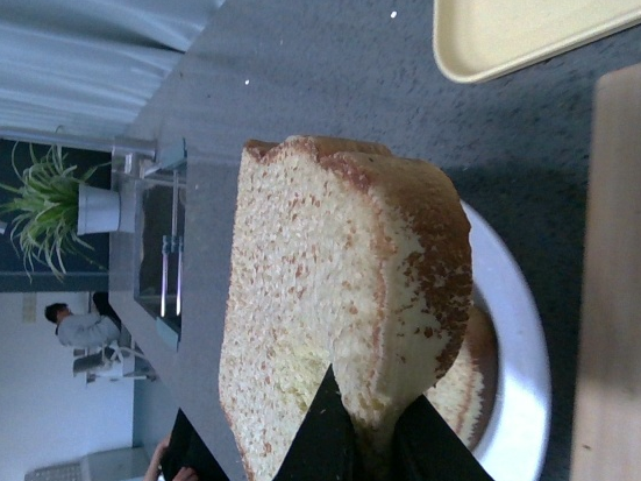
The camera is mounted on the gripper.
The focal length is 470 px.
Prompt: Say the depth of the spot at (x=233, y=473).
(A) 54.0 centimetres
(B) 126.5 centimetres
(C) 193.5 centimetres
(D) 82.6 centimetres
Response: A

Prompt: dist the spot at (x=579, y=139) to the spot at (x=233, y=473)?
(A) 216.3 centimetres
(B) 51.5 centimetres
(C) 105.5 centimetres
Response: B

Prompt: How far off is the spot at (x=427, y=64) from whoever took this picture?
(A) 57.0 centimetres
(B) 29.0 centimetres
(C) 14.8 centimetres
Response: B

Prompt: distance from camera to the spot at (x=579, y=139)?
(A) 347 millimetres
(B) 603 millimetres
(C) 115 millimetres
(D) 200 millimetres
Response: D

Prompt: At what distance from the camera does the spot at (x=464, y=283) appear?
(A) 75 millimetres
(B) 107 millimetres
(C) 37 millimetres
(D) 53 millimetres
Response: A

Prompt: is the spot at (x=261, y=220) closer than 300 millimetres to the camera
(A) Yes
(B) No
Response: A

